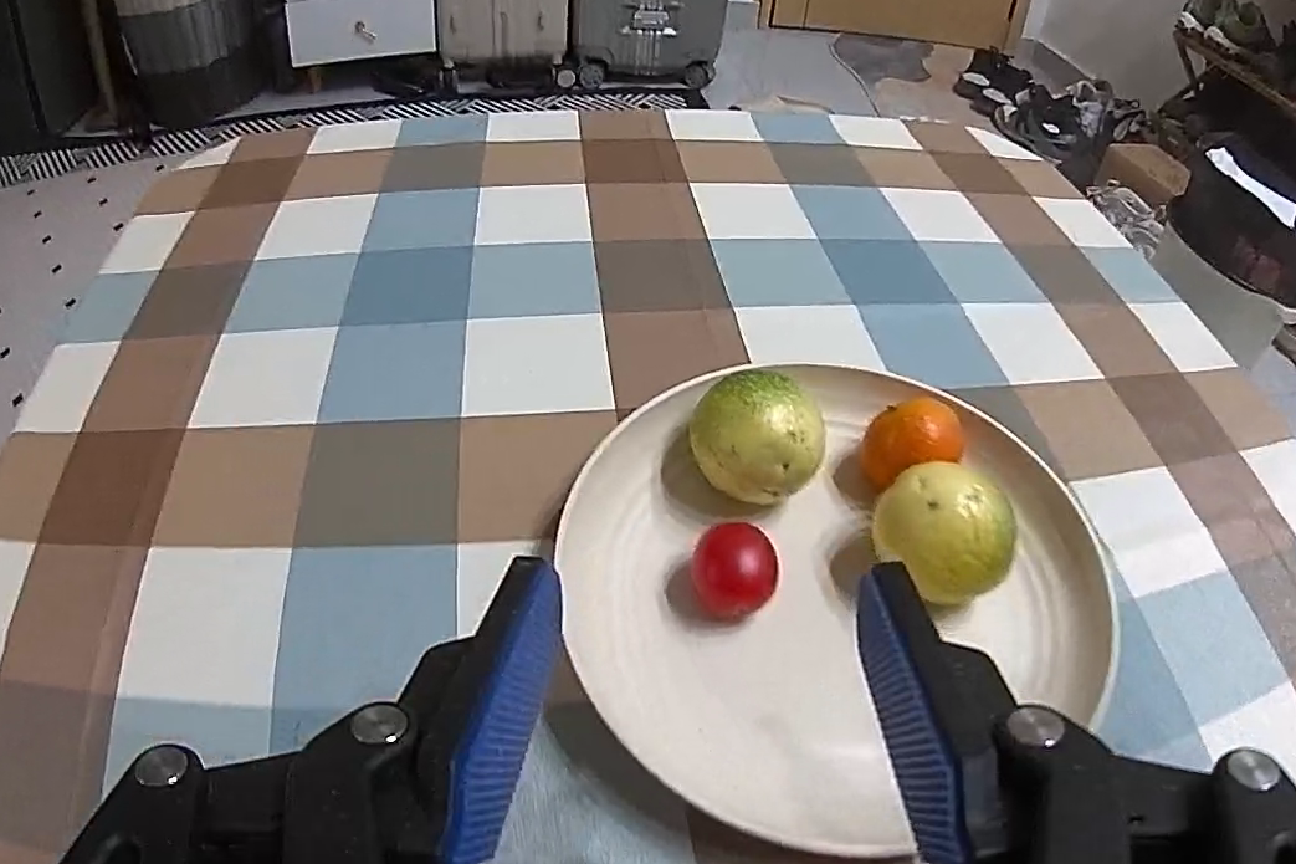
(1) If the orange at (912, 443) were pushed directly toward the centre of the photo, which way would it move in the image, left or right?
Solution: left
(2) If this image were projected onto a see-through screen, is the orange at (912, 443) on the left or right for viewers behind the screen?
Solution: left
